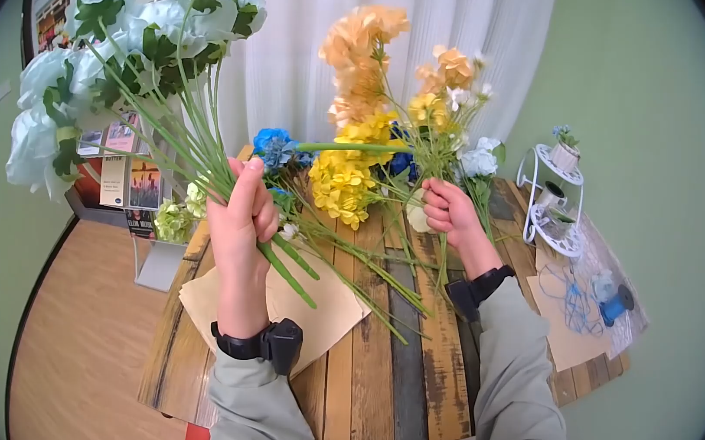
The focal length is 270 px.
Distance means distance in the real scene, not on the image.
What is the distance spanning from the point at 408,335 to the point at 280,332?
293mm

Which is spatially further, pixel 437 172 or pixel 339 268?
pixel 339 268

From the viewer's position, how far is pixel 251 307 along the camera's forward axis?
0.784ft

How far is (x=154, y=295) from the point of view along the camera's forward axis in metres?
1.27

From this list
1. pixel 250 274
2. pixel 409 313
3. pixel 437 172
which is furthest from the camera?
pixel 409 313

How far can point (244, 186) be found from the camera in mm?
218

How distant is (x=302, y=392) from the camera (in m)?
0.36

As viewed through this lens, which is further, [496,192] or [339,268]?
[496,192]

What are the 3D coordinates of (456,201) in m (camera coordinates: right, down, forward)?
(0.161, -0.029, 0.391)

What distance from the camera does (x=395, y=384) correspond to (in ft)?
1.28

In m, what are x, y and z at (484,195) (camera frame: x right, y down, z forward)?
(0.405, -0.076, 0.751)

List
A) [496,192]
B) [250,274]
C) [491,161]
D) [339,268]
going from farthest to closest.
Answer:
1. [496,192]
2. [491,161]
3. [339,268]
4. [250,274]

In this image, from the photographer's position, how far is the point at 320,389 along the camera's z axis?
0.37 m

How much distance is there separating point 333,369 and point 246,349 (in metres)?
0.21

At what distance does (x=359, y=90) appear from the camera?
49.4 centimetres

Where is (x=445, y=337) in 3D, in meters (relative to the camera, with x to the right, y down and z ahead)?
(0.182, 0.229, 0.464)

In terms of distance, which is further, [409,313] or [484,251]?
[409,313]

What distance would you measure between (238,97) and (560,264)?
47.00 inches

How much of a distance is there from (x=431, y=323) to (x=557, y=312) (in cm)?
39.5

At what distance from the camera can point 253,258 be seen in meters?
0.24

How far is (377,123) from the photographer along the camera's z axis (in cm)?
49.1

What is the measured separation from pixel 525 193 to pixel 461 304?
2.746ft

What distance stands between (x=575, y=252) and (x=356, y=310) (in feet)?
2.31
